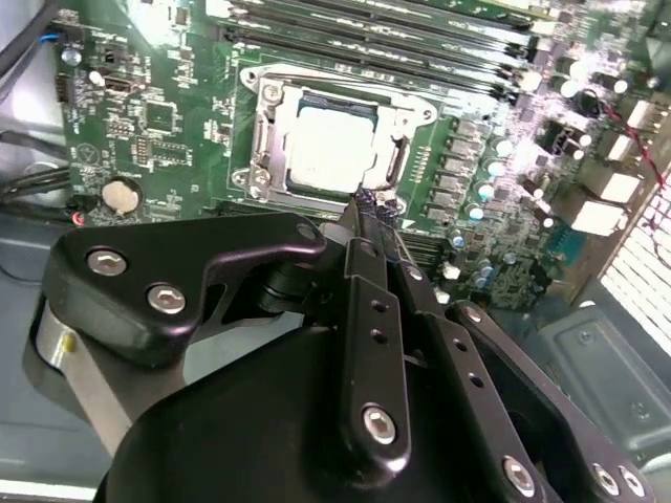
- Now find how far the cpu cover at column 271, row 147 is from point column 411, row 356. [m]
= 0.16
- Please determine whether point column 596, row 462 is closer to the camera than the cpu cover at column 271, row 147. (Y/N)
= Y
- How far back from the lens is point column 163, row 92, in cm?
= 21
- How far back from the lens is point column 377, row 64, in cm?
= 21
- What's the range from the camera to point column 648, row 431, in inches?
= 7
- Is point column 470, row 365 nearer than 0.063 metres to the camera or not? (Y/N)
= N
